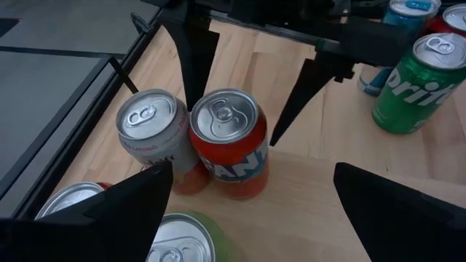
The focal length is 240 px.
What move in the gripper's own frame would carry the fingertips to the silver-topped can at (153, 116) in centimetres? Leave out the unit. Count right and down and forward as positive.
=> (-7.8, -0.2, +9.2)
Along the gripper's pointing direction, would the green can at (427, 75) lie beyond a 30 cm advance? Return a boolean.
=> False
For the green can at (427, 75), give the up-or-down offset from the gripper's boresight in the wrist image. I need it in centimetres. Leave out the unit. Use signs: + is down.
=> -2.9
